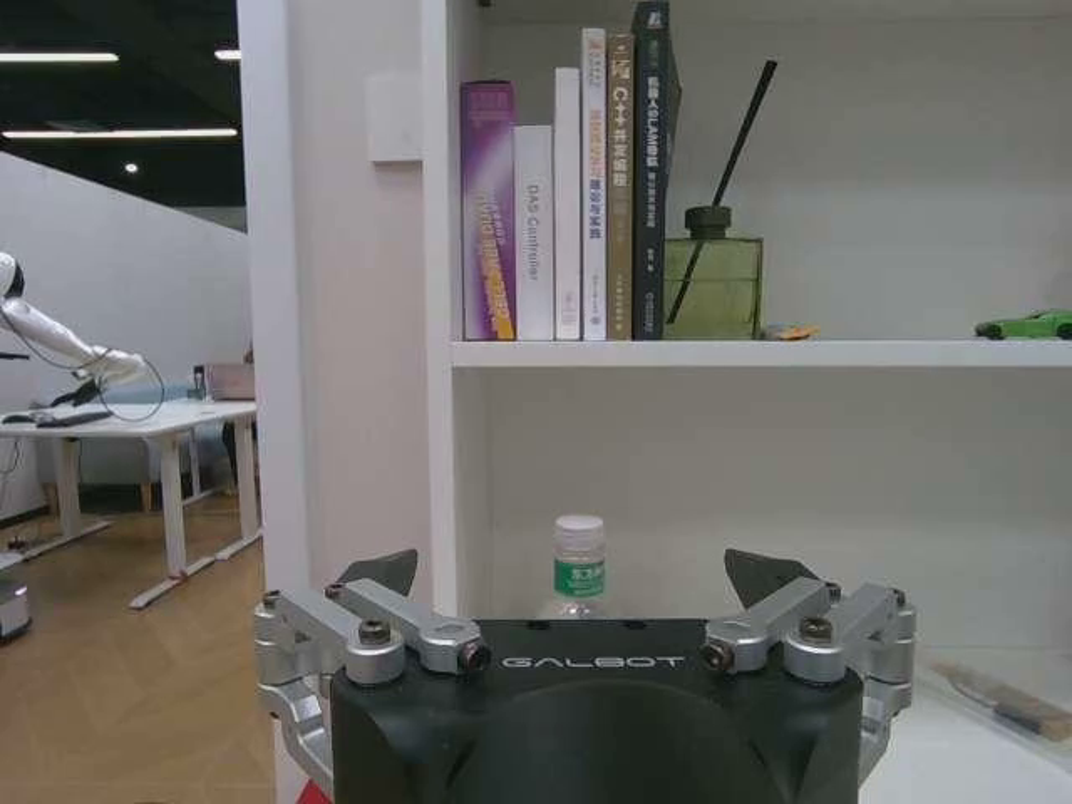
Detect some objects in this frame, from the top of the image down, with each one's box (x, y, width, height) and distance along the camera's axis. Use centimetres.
1. book: [633, 0, 49, 340]; 50.1 cm
2. book: [581, 28, 25, 312]; 49.6 cm
3. book: [606, 34, 29, 306]; 49.8 cm
4. book: [553, 69, 28, 271]; 50.7 cm
5. white box: [365, 72, 57, 92]; 69.1 cm
6. book: [461, 82, 55, 258]; 51.3 cm
7. book: [514, 126, 40, 214]; 51.4 cm
8. green glass diffuser bottle: [663, 206, 99, 134]; 57.6 cm
9. green toy car: [975, 310, 97, 30]; 52.0 cm
10. white desk: [0, 400, 260, 210]; 274.7 cm
11. clear plastic water bottle: [539, 514, 69, 106]; 50.9 cm
12. white desk: [859, 687, 213, 117]; 55.1 cm

